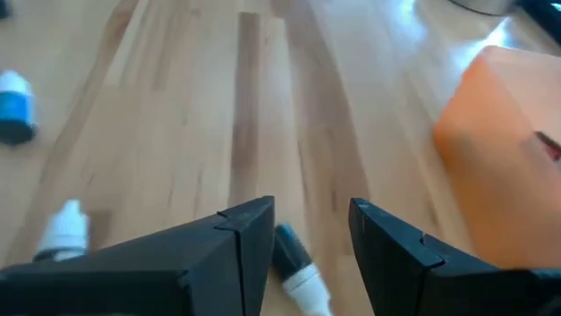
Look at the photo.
Prompt: What is the distance between pixel (555,79) and pixel (349,151), measured point to point? [m] Answer in JSON.
Response: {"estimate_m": 0.157}

Prompt: Farther one, pixel (555,79) or pixel (240,239)? Answer in JSON.
Response: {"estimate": "pixel (555,79)"}

Prompt: Estimate the distance that separates pixel (286,148) and pixel (390,170). [m] Answer in JSON.
Response: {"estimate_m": 0.073}

